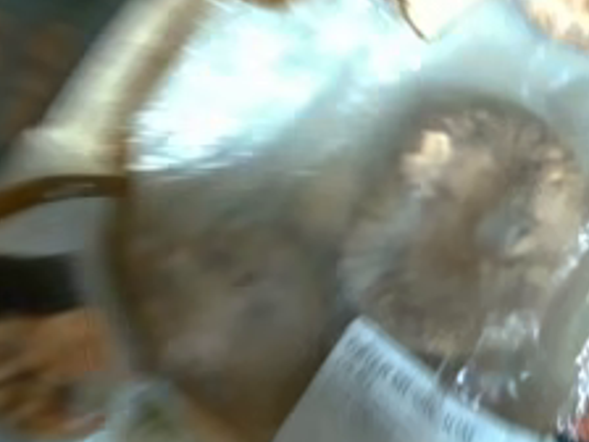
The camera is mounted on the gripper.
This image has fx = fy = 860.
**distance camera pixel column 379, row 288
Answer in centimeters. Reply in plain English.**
The depth of pixel column 379, row 288 is 17.2 centimeters.

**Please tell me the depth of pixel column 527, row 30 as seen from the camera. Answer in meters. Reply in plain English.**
From where the picture was taken, pixel column 527, row 30 is about 0.163 meters away.

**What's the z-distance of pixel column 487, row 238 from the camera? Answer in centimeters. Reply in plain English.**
Pixel column 487, row 238 is at a depth of 16.6 centimeters.

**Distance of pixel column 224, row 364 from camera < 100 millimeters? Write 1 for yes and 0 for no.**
0

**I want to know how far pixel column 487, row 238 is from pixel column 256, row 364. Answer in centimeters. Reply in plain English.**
Measured in 3D, the distance from pixel column 487, row 238 to pixel column 256, row 364 is 5.4 centimeters.

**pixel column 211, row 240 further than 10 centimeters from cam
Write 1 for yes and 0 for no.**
1

